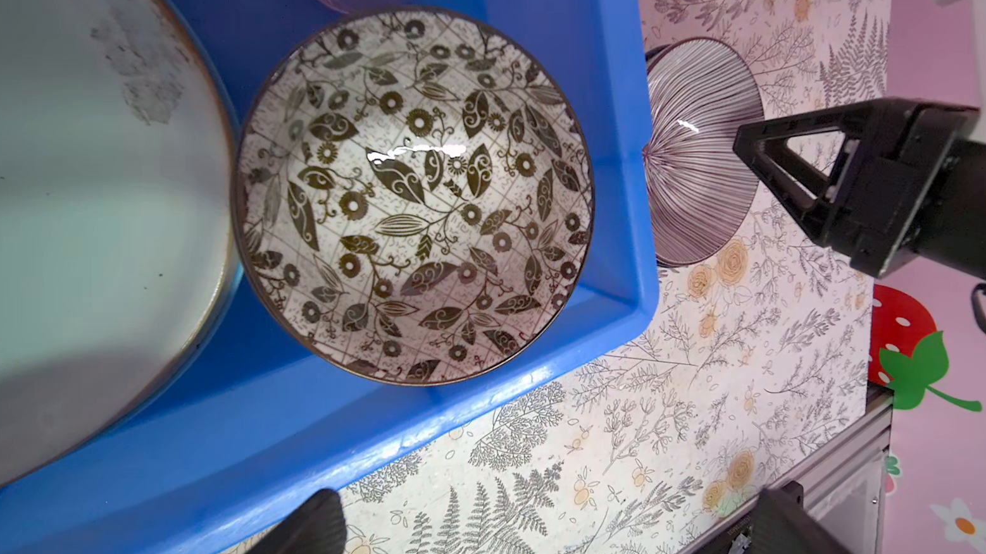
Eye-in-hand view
(1) Say the plastic bin @ 267,427 is blown leftward. Does it drift toward the edge or the middle of the image? Answer in JSON.
Solution: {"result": "the edge"}
(2) To centre the plastic bin @ 267,427 by trimming the frame, which side should I trim, left or right? Answer in JSON.
Solution: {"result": "right"}
